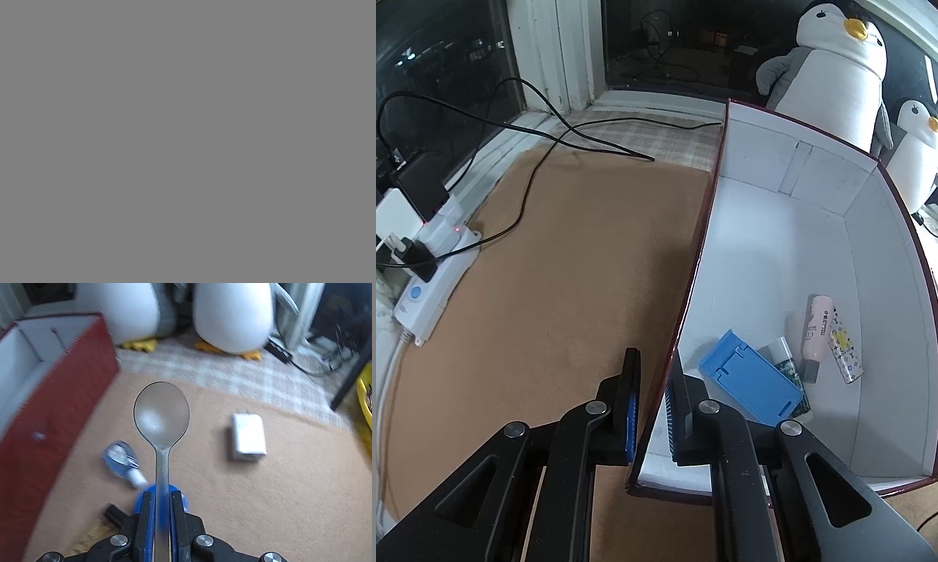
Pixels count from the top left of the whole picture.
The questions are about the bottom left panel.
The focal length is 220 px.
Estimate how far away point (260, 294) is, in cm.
21.9
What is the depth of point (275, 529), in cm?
19.4
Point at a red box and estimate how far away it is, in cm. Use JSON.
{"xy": [36, 443], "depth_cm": 19.3}
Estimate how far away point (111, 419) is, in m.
0.28
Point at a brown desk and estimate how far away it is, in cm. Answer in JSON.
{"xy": [284, 514], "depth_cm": 20.0}
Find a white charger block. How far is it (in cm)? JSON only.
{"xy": [247, 436], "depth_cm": 22.3}
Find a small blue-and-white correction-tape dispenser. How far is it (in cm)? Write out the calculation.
Position in the image: (123, 462)
Opposite edges: (112, 473), (138, 461)
Size in the image = sqrt((138 - 112)**2 + (473 - 461)**2) = 29 px
True size ~ 3.1 cm
Depth = focal length * true size / size in the image = 220 * 3.1 / 29 = 23.5 cm
